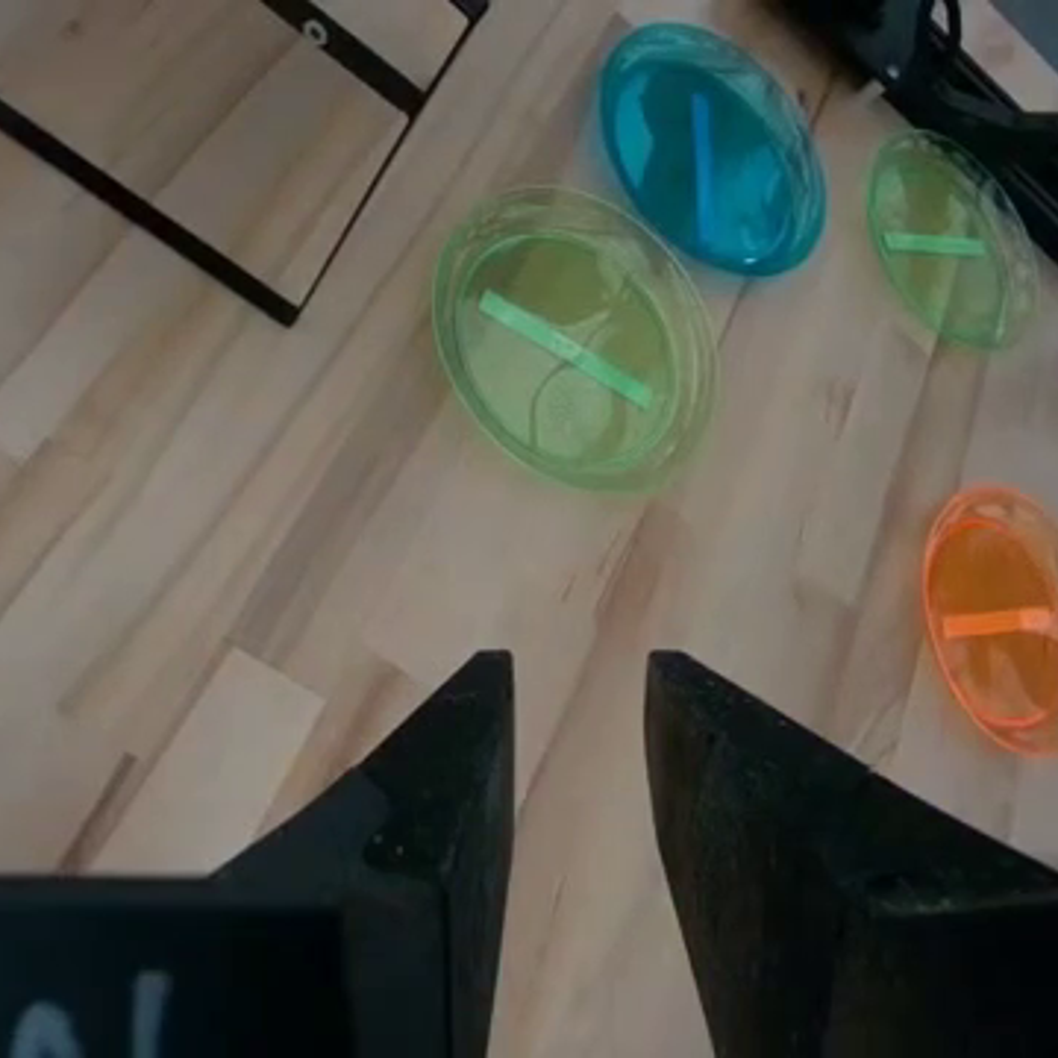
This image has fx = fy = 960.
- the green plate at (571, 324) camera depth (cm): 47
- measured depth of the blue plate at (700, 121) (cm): 54
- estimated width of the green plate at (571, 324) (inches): 6
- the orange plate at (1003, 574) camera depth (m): 0.57
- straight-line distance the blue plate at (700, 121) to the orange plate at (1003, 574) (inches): 13
